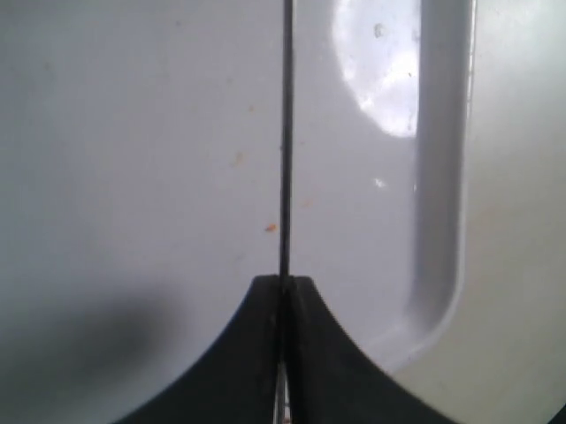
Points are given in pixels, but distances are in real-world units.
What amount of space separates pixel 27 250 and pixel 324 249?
0.299ft

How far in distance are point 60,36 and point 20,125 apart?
0.070 ft

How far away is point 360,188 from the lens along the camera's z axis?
15.8 centimetres

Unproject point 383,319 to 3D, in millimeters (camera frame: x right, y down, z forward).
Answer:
(42, 52, 181)

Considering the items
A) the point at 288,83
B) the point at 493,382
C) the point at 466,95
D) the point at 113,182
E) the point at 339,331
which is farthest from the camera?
the point at 493,382

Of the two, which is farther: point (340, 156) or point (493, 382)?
point (493, 382)

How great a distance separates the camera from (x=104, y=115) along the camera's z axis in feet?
0.34

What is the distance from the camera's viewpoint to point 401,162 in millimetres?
168

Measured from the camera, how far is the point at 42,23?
9.4 centimetres

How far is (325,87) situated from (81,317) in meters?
0.10

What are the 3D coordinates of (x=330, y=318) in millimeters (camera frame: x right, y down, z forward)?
(10, 27, 92)

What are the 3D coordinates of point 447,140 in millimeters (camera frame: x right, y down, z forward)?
(67, -21, 175)

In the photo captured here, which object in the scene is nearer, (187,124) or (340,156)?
(187,124)

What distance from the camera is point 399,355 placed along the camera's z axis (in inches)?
7.16

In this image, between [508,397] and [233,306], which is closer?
[233,306]

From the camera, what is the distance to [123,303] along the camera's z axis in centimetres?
11.7

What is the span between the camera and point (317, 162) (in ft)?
0.47

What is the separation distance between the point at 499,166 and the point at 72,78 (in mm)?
188

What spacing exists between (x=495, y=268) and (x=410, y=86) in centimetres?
12.0

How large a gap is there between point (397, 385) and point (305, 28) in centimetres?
10.2

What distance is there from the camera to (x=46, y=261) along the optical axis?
104 millimetres

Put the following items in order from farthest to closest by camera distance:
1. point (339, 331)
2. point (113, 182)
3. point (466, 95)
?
point (466, 95) → point (113, 182) → point (339, 331)

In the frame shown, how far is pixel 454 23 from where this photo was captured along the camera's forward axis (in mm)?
163
